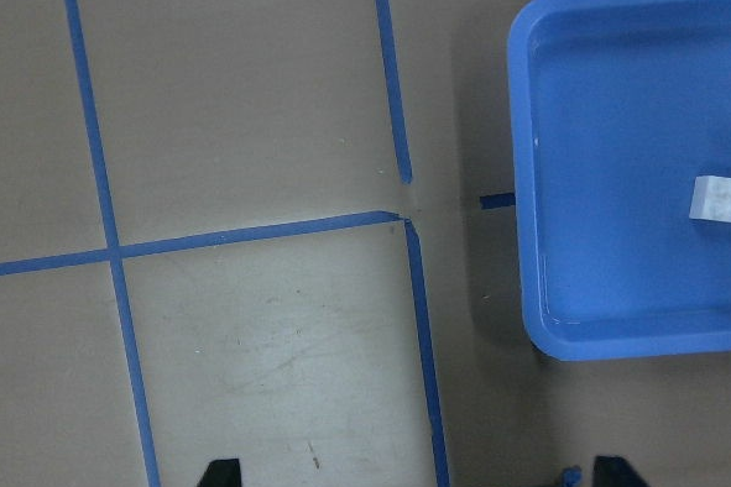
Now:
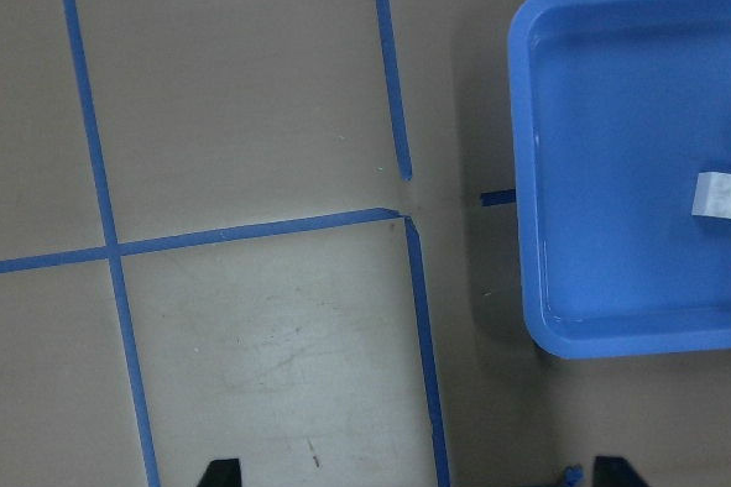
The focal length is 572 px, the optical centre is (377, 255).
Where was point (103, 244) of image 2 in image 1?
[104, 246]
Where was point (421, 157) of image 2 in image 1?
[421, 160]
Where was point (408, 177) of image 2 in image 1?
[408, 180]
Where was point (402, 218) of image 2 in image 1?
[402, 220]
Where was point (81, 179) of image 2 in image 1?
[82, 182]
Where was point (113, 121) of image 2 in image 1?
[114, 124]
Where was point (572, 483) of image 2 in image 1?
[570, 485]
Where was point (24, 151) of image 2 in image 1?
[26, 153]
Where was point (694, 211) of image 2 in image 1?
[692, 215]
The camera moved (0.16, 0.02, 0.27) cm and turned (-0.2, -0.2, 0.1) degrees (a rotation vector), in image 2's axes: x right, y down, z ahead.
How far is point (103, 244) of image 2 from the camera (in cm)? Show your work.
Match in image 1: (104, 246)
Lens distortion: small
Without the rotation = (104, 246) rotated by (0.2, 0.2, -0.1) degrees = (106, 244)
Disparity in x = 106 - 103 = 3 px, too small to triangulate
Depth by eye ≈ 46.4 cm
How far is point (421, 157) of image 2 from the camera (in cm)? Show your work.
Match in image 1: (421, 160)
Lens distortion: small
Without the rotation = (421, 160) rotated by (0.2, 0.2, -0.1) degrees = (423, 158)
Disparity in x = 423 - 421 = 2 px, too small to triangulate
Depth by eye ≈ 44.5 cm
